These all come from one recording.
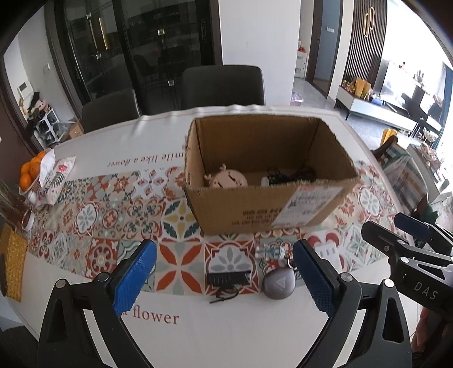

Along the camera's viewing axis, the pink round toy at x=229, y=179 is 0.32 meters out.
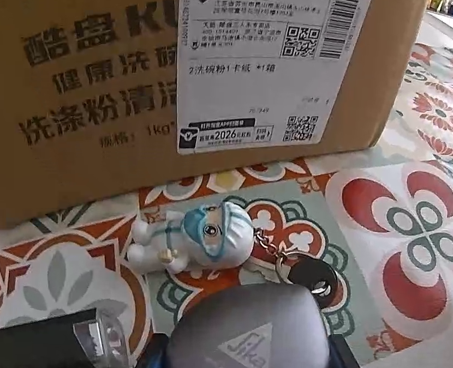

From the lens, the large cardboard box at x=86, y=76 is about 0.12 meters away.
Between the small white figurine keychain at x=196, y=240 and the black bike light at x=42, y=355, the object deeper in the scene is the small white figurine keychain.
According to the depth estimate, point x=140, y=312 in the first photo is 0.23 meters from the camera.
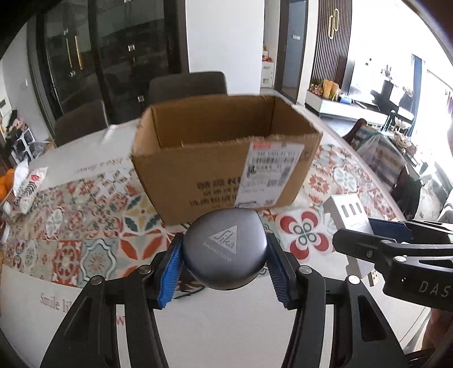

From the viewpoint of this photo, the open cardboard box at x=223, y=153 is 0.18 meters away.
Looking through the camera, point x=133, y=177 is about 0.36 meters away.
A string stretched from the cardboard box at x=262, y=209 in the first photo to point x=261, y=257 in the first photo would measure 0.10 meters.
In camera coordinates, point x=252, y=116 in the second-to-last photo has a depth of 0.15 meters.
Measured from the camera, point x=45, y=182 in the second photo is 0.15 meters away.
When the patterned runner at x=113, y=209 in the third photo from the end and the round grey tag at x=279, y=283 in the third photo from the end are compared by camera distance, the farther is the patterned runner.
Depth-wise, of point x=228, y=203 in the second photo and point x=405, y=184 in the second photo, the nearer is point x=228, y=203 in the second photo.
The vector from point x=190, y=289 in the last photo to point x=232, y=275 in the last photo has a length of 0.16 meters.
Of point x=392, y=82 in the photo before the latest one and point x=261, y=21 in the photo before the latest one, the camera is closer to point x=261, y=21 in the photo before the latest one.
